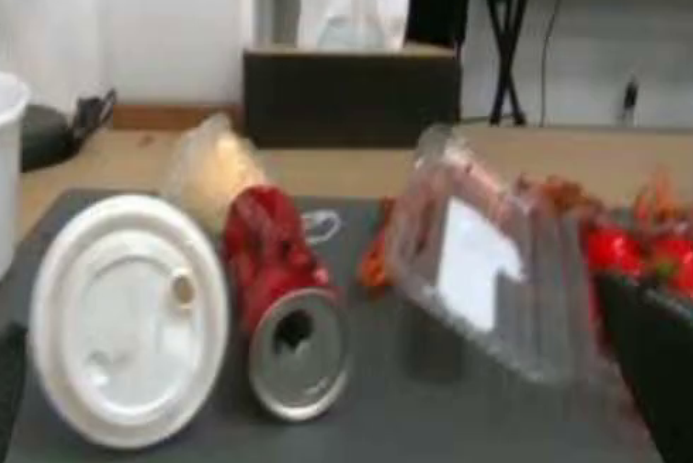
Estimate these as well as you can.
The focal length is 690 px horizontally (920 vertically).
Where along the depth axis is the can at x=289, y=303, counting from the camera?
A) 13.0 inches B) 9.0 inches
A
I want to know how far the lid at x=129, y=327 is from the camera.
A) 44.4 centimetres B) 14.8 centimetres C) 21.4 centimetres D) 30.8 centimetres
D
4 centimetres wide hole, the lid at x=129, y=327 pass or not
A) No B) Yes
A
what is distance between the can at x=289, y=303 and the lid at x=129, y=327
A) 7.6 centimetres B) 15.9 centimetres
A
